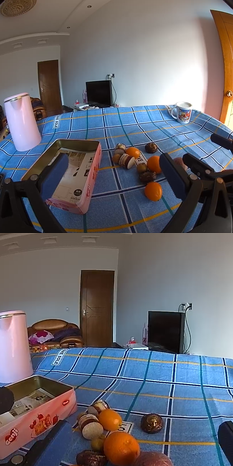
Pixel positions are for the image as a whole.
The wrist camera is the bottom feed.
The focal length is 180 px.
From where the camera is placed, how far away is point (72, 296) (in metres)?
4.285

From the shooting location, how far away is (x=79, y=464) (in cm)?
17.6

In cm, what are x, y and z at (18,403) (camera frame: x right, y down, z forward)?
(-23.2, 11.5, 35.1)

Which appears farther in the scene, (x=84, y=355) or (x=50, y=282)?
(x=50, y=282)

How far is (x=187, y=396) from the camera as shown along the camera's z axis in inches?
14.77

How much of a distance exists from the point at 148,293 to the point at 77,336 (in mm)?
1779

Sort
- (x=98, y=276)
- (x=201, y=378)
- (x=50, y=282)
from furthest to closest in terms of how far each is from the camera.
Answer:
(x=98, y=276) → (x=50, y=282) → (x=201, y=378)

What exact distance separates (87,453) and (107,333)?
465.7 centimetres

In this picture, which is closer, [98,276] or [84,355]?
[84,355]

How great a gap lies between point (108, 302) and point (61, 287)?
1.305m

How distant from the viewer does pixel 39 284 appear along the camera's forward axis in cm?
395.3

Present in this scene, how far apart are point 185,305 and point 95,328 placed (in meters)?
3.159

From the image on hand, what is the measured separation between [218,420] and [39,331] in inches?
152.18

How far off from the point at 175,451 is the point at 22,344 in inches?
20.14

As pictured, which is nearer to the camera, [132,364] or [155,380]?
[155,380]

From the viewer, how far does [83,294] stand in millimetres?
4409

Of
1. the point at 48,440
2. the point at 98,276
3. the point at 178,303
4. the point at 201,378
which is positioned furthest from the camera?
the point at 98,276

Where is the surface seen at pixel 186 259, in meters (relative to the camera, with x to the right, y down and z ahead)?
(0.743, -1.048, 1.707)

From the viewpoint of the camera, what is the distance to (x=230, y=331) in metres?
1.227

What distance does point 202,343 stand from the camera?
158.6 cm

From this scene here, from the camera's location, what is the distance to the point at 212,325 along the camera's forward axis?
143.8 cm

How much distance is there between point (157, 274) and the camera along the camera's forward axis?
2395 mm

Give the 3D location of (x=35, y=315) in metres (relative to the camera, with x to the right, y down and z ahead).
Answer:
(-2.041, -0.879, 4.056)
